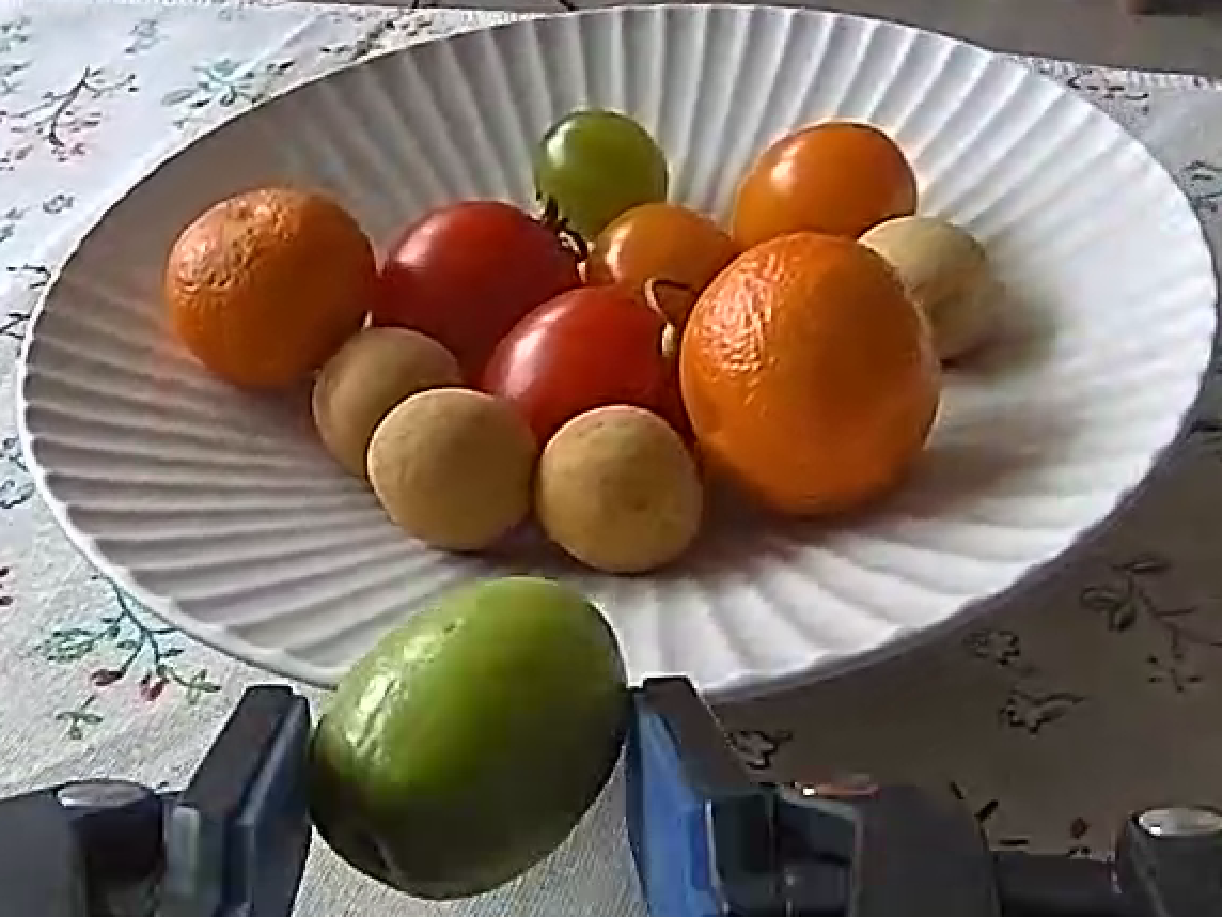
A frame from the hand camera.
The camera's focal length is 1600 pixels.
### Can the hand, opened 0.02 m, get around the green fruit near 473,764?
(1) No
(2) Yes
1

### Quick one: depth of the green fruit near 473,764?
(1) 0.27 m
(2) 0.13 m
2

